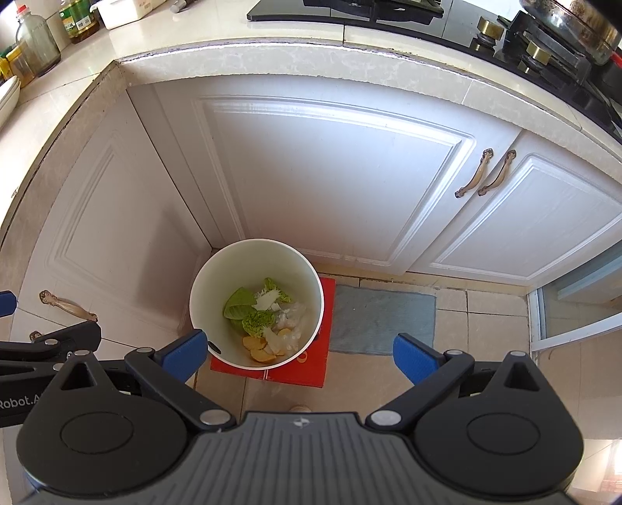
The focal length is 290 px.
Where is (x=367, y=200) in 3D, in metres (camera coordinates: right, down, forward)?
(0.138, -0.137, 0.580)

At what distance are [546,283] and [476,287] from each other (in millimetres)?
322

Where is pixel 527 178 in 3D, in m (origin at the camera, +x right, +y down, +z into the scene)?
(0.437, -0.170, 0.413)

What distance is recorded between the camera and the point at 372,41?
0.24 m

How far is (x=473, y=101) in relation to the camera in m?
0.27

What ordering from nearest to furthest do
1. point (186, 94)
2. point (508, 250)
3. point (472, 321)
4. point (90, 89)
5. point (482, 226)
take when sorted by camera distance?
1. point (90, 89)
2. point (186, 94)
3. point (482, 226)
4. point (508, 250)
5. point (472, 321)

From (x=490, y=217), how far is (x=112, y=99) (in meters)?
0.75

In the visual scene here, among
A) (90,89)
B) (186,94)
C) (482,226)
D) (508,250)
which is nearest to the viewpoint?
(90,89)

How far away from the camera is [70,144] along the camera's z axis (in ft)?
0.75

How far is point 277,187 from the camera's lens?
0.59 meters

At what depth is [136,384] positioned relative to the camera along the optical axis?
0.241ft

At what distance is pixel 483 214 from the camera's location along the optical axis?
0.56 m

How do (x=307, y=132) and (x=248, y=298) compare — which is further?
(x=248, y=298)

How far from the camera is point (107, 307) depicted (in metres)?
0.43

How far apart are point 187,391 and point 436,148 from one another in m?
0.48

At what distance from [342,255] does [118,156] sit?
655mm

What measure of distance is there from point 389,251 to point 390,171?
335 mm

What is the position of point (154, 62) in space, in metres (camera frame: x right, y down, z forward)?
(-0.185, -0.258, 0.264)

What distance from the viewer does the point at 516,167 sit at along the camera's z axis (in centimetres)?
40.0

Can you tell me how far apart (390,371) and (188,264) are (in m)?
0.73

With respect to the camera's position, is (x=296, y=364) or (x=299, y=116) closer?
(x=299, y=116)

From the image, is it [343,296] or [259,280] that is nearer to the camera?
[259,280]

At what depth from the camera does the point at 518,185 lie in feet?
1.44
